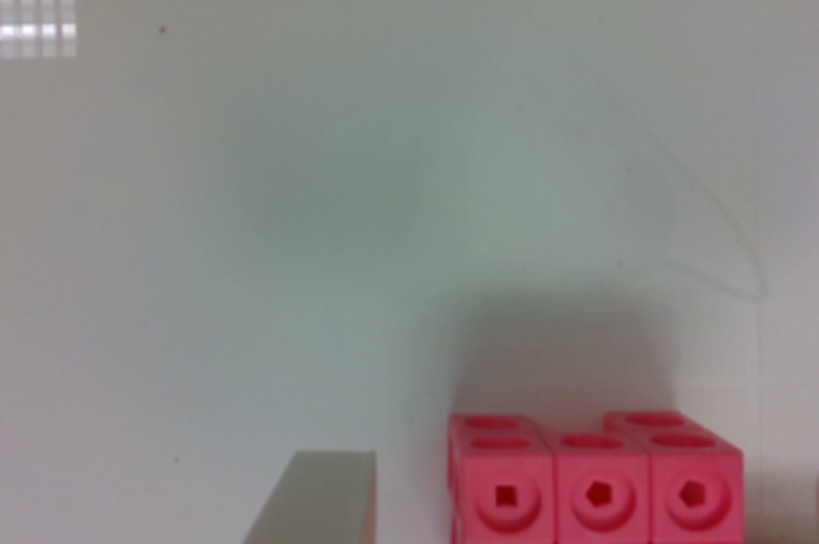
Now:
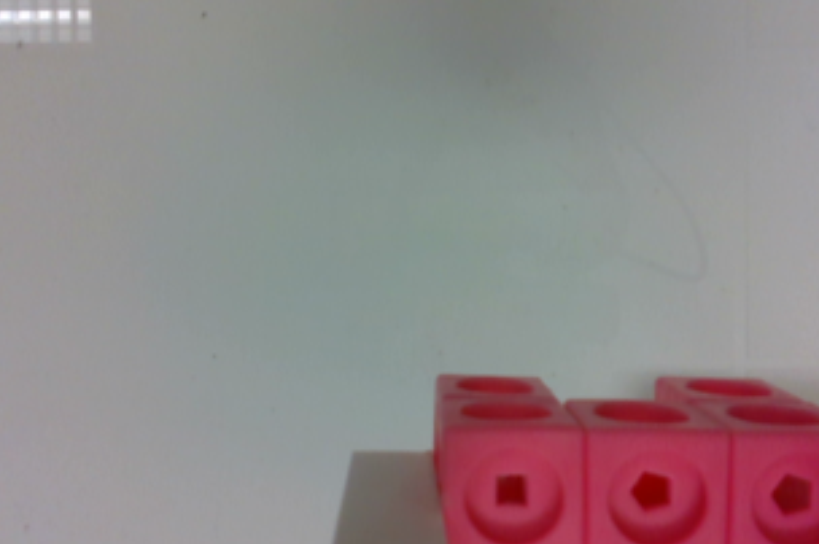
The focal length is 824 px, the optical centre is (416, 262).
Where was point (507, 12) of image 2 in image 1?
[551, 0]
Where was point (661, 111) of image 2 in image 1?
[752, 127]
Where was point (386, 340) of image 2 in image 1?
[397, 430]
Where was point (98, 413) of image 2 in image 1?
[18, 533]
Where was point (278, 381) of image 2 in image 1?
[255, 486]
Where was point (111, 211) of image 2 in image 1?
[33, 266]
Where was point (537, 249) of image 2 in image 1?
[593, 308]
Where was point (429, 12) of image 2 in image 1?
[449, 1]
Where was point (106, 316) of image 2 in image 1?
[26, 405]
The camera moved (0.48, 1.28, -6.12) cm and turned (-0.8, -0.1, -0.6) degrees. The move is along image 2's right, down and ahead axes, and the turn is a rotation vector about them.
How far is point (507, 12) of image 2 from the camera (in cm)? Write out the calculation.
In image 1: (551, 0)
Lens distortion: small
Without the rotation = (551, 0) rotated by (0.8, 0.1, 0.6) degrees = (556, -11)
Parallax in x = 556 - 507 = 49 px
Pixels from centre = 556 - 416 = 140 px
Depth = (focal length * move right - pixels from centre * move ahead) / parallax = (824 * 0.48 - 140 * (-6.12)) / 49 = (395.52 - (-856.8)) / 49 = 1252.32 / 49 = 25.6 cm
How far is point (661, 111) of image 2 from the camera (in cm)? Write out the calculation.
In image 1: (752, 127)
Lens distortion: small
Without the rotation = (752, 127) rotated by (0.8, 0.1, 0.6) degrees = (756, 119)
Parallax in x = 756 - 661 = 95 px
Pixels from centre = 756 - 416 = 340 px
Depth = (focal length * move right - pixels from centre * move ahead) / parallax = (824 * 0.48 - 340 * (-6.12)) / 95 = (395.52 - (-2080.8)) / 95 = 2476.32 / 95 = 26.1 cm
